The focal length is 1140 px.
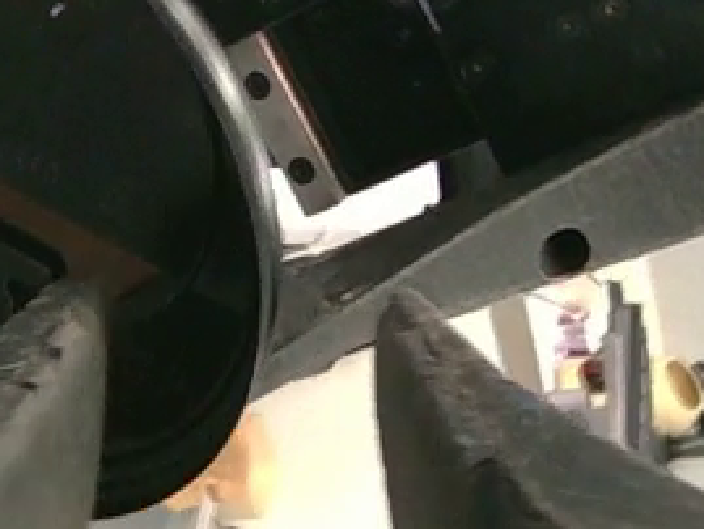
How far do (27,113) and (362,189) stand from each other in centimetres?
10.6

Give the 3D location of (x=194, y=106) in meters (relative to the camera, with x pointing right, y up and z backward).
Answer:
(-0.019, 0.020, -0.138)

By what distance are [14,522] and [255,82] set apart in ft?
0.458

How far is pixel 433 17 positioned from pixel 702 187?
0.185 ft

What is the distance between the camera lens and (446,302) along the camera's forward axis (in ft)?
0.617

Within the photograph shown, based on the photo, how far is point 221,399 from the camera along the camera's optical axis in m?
0.150

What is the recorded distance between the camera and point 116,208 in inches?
5.78

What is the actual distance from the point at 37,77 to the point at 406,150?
0.344ft

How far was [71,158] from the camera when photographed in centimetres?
14.6

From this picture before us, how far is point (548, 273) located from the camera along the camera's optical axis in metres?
0.195

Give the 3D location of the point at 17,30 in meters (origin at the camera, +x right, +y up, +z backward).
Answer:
(-0.043, 0.030, -0.141)

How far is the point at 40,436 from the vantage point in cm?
11.7

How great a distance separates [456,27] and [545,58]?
17mm

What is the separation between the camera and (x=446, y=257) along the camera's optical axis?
7.34 inches

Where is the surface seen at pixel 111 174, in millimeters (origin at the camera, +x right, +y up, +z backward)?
(-31, 12, -145)

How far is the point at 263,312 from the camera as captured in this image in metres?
0.140

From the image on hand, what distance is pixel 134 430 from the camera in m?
0.159
